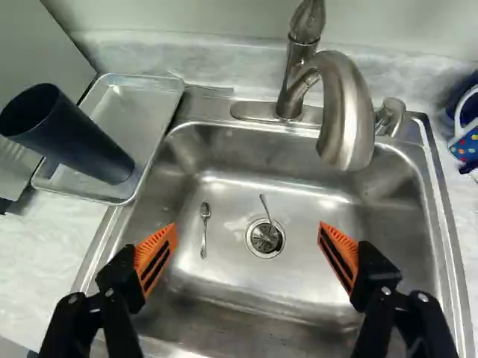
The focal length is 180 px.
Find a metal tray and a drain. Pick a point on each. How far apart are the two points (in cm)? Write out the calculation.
Metal tray: pixel (133, 107), depth ≈ 44.2 cm
Drain: pixel (264, 242), depth ≈ 51.7 cm
Offset across the image ≈ 48.9 cm
Depth offset = 51.7 - 44.2 = 7.5 cm
Straight-line distance = √(offset across the image² + depth offset²) = √(48.9² + 7.5²) = 49.5 cm
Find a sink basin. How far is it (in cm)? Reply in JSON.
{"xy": [241, 302], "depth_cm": 45.4}
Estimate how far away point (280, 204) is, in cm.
55.0
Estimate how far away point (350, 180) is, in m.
0.47
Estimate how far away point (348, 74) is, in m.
0.16
